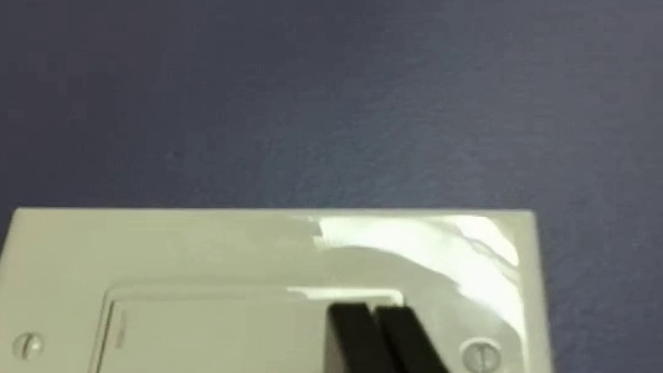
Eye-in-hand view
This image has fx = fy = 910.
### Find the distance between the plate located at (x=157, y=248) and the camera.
Approx. 21 centimetres.

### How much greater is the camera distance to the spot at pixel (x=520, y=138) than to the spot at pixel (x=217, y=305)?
Approx. 3 centimetres.

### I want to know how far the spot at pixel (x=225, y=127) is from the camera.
Approx. 24 centimetres.

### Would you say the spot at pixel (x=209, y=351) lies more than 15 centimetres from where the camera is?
Yes.

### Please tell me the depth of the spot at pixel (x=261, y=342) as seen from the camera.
Approx. 19 centimetres.

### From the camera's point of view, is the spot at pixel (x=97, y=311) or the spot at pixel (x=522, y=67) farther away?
The spot at pixel (x=522, y=67).

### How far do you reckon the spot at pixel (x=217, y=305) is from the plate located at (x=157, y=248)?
Approx. 2 centimetres.

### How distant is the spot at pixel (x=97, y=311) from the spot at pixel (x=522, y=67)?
Approx. 12 centimetres.

